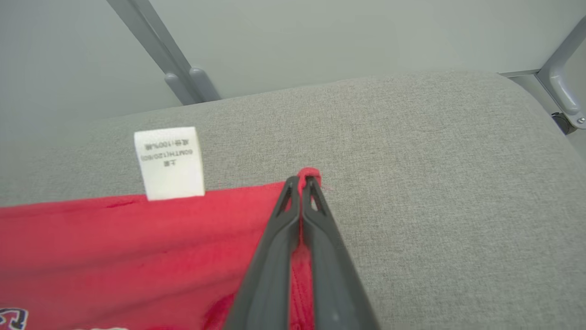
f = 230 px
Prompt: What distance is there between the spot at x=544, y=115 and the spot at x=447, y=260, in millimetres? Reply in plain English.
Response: Estimated: 218mm.

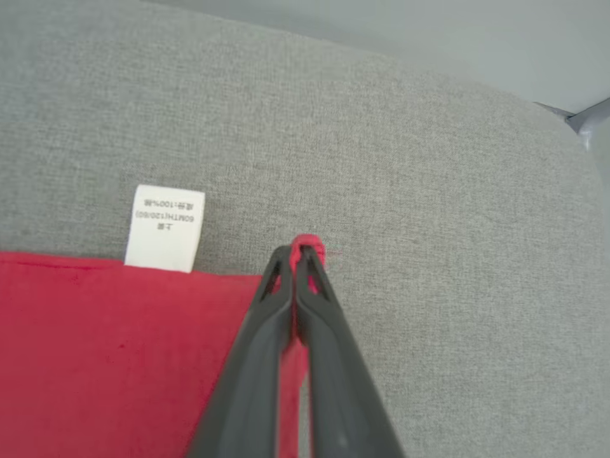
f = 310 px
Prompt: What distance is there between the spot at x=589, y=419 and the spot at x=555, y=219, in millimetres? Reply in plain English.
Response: Estimated: 130mm.

